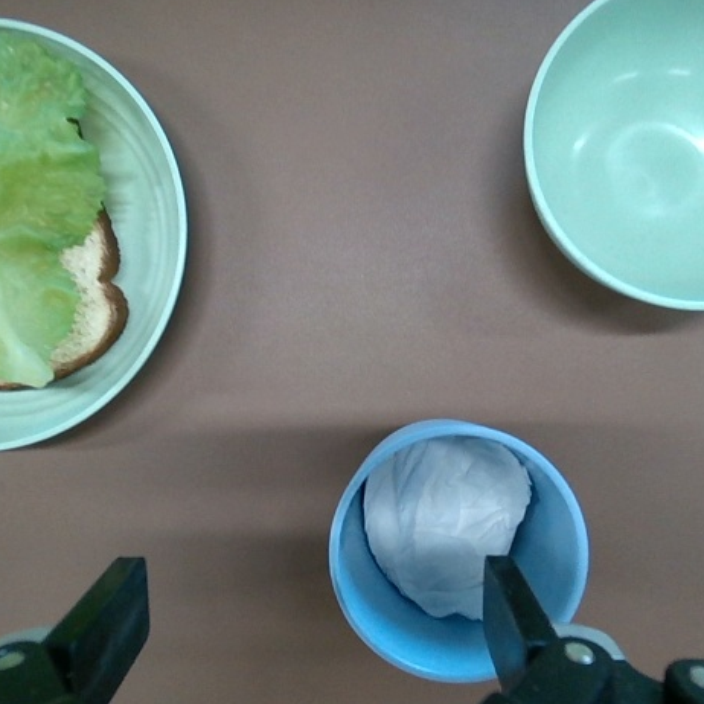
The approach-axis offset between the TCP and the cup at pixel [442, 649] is 2.6cm.
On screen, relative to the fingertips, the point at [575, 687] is lower.
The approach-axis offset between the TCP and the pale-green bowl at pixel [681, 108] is 11.3cm.
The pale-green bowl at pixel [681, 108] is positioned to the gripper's right.
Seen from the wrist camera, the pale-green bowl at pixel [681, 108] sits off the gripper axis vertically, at 16.0cm up.
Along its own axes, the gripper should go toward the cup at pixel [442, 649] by 4.0cm to the right and 4.0cm down.
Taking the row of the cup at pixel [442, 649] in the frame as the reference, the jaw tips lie above it.
